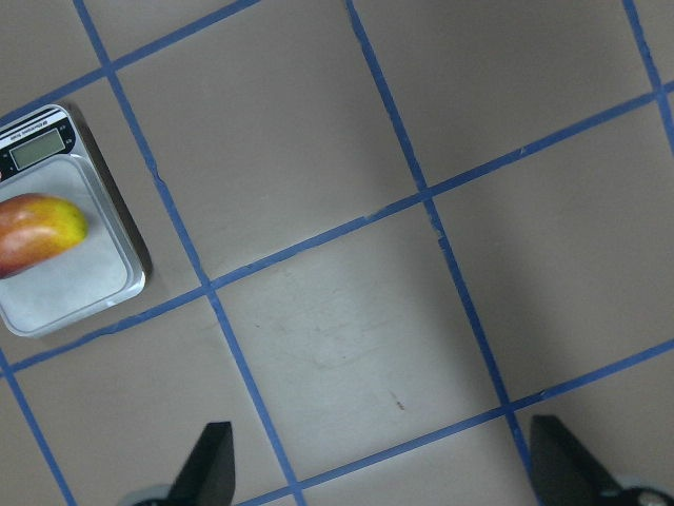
- What's the distance from my viewpoint to the spot at (551, 272)? Use a full sentence.
- Along the camera's viewing axis, the spot at (551, 272) is 49.0 centimeters out.
- What's the distance from my viewpoint to the spot at (85, 90)? Use a full sentence.
- Along the camera's viewing axis, the spot at (85, 90) is 48.7 centimeters out.
- What's the distance from my viewpoint to the spot at (276, 412)? Use a full sentence.
- Along the camera's viewing axis, the spot at (276, 412) is 51.9 centimeters out.
- What's the distance from my viewpoint to the spot at (503, 438)? Use a full sentence.
- Along the camera's viewing axis, the spot at (503, 438) is 51.2 centimeters out.
- What's the distance from my viewpoint to the spot at (499, 250)? Use a full sentence.
- Along the camera's viewing axis, the spot at (499, 250) is 49.0 centimeters out.
- What's the distance from my viewpoint to the spot at (261, 354)? Use a full sentence.
- Along the camera's viewing axis, the spot at (261, 354) is 51.2 centimeters out.
- Taking depth into account, what's the distance between the spot at (548, 119) and the spot at (503, 438)? Use a full sentence.
- From the spot at (548, 119) to the spot at (503, 438) it is 32.7 centimeters.
